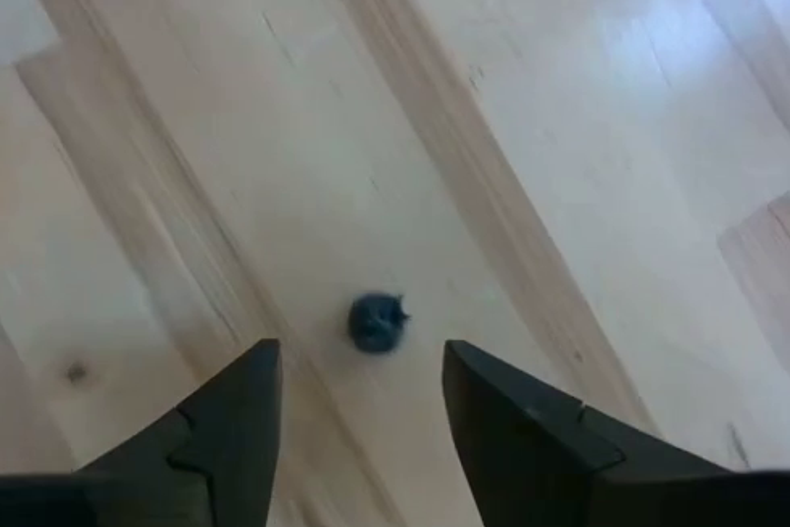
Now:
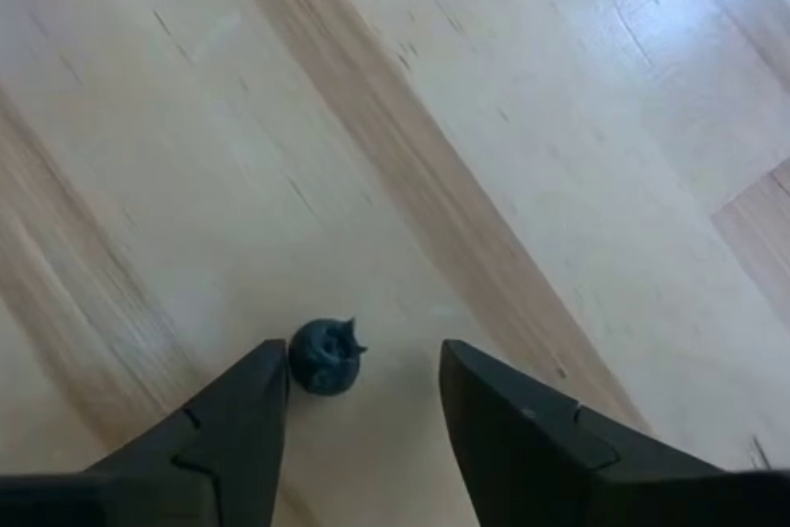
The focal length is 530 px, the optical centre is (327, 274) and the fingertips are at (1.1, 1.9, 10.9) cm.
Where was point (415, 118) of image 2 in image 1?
[477, 131]
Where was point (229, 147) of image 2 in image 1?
[319, 140]
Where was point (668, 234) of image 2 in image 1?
[678, 250]
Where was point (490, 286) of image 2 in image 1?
[525, 276]
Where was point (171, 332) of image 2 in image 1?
[261, 293]
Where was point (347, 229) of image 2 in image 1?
[410, 218]
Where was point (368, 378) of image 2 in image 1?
[415, 339]
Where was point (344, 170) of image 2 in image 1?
[413, 168]
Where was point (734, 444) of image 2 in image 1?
[716, 431]
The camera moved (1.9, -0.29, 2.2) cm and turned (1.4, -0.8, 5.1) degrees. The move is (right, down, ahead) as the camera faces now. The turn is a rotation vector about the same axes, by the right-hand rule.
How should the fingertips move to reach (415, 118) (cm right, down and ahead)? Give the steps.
Match in image 1: (477, 131)
Lens distortion: small
With the camera's turn undone = (477, 131) rotated by (-1.4, 0.8, -5.1) degrees = (471, 131)
Parallax in x = 471 - 415 = 56 px
Pixels from centre = 471 - 327 = 144 px
Depth = (focal length × move right - pixels from centre × move ahead) / parallax = (530 × 1.9 - 144 × 2.2) / 56 = (1007 - 316.8) / 56 = 690.2 / 56 = 12.3 cm
Right of the camera = (x - centre x) × depth / focal length = (415 - 327) × 12.3 / 530 = 2.0 cm
Down from the camera = (y - centre y) × depth / focal length = (118 - 274) × 12.3 / 530 = -3.6 cm
Offset = (right, down, depth) - fingertips = (2.0, -3.6, 12.3) - (1.1, 1.9, 10.9) = (0.9, -5.5, 1.4) cm
Between the fingers? no
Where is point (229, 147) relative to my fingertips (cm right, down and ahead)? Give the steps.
Match in image 1: (319, 140)
Lens distortion: small
With the camera's turn undone = (319, 140) rotated by (-1.4, 0.8, -5.1) degrees = (315, 155)
Parallax in x = 315 - 229 = 86 px
Pixels from centre = 315 - 327 = -12 px
Depth = (focal length × move right - pixels from centre × move ahead) / parallax = (530 × 1.9 - (-12) × 2.2) / 86 = (1007 - (-26.4)) / 86 = 1033.4 / 86 = 12.0 cm
Right of the camera = (x - centre x) × depth / focal length = (229 - 327) × 12.0 / 530 = -2.2 cm
Down from the camera = (y - centre y) × depth / focal length = (147 - 274) × 12.0 / 530 = -2.9 cm
Offset = (right, down, depth) - fingertips = (-2.2, -2.9, 12.0) - (1.1, 1.9, 10.9) = (-3.3, -4.8, 1.1) cm
Between the fingers? no
